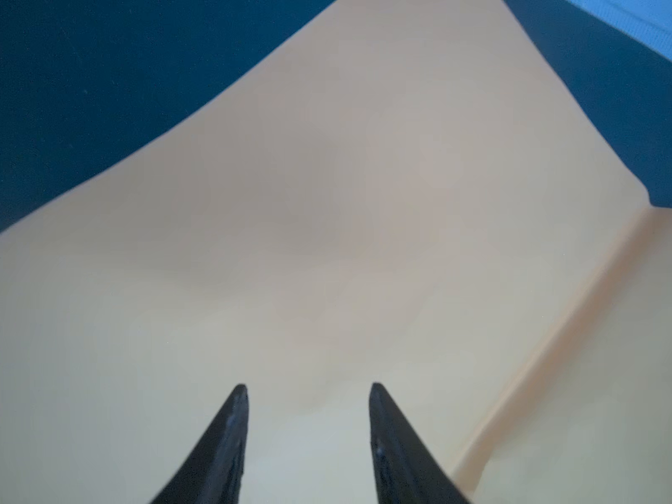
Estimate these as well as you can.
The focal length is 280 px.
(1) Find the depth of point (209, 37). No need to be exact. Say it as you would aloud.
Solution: sixteen centimetres
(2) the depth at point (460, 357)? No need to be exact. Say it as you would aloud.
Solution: eighteen centimetres
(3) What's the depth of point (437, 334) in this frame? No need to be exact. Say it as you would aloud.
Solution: eighteen centimetres
